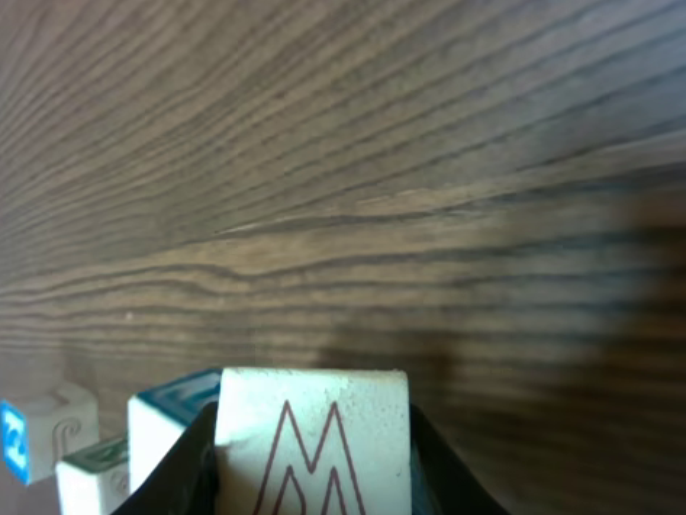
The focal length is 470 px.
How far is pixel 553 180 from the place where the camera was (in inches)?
3.50

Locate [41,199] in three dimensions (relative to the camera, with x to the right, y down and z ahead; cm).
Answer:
(-15.2, -2.9, 23.0)

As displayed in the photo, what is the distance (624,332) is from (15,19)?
0.979ft

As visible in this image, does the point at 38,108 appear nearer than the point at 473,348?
No

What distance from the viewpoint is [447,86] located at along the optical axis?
0.100 meters

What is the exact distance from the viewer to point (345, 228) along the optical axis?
4.66 inches

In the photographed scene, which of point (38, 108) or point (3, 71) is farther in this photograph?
point (3, 71)

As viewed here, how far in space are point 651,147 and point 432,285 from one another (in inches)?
1.87

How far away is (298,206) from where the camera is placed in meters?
0.127

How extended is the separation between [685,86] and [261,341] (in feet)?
0.375

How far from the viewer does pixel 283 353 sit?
0.442 feet

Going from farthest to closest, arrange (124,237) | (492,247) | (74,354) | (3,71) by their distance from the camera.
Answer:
1. (3,71)
2. (74,354)
3. (124,237)
4. (492,247)

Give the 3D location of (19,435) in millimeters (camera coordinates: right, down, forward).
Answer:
(-136, 75, 191)

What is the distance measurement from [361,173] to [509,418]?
6.3 centimetres

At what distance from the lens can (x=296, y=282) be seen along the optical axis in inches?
5.10

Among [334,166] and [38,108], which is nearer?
[334,166]

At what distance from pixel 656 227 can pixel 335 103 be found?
7.4 centimetres

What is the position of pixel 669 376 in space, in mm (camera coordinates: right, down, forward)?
(55, 20, 81)

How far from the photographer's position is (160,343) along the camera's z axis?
6.82 inches

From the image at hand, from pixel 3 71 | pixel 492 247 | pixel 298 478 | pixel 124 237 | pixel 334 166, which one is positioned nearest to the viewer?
pixel 298 478

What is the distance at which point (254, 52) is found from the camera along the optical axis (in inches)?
5.22

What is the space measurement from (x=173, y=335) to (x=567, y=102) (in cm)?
14.3

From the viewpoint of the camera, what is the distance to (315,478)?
76 mm
